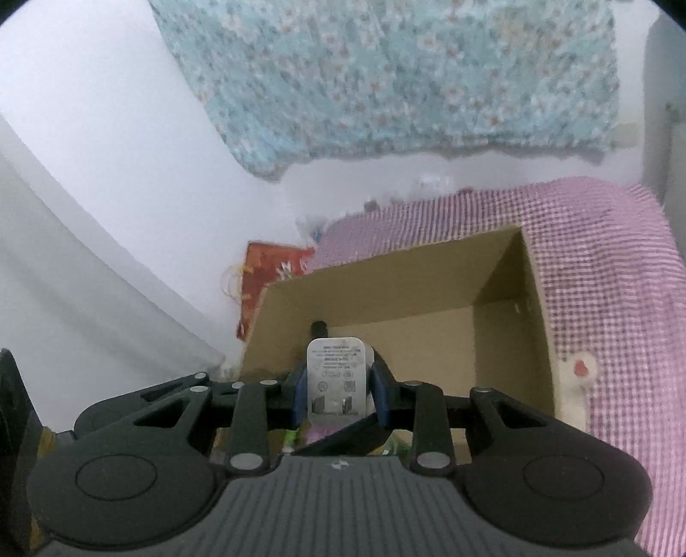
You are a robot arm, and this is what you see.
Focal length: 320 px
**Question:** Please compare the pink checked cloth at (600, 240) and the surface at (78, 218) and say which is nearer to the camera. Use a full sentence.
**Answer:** Of the surface at (78, 218) and the pink checked cloth at (600, 240), the one nearer the lens is the pink checked cloth at (600, 240).

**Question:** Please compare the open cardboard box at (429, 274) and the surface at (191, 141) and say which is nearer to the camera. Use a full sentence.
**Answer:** Of the surface at (191, 141) and the open cardboard box at (429, 274), the one nearer the lens is the open cardboard box at (429, 274).

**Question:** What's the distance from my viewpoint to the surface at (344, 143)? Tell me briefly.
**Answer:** The depth of the surface at (344, 143) is 0.919 metres.

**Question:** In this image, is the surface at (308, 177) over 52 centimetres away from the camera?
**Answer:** yes

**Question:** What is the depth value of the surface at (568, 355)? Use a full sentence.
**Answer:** The camera is separated from the surface at (568, 355) by 0.260 metres.

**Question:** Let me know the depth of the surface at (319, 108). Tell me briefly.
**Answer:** The surface at (319, 108) sits 0.829 metres from the camera.

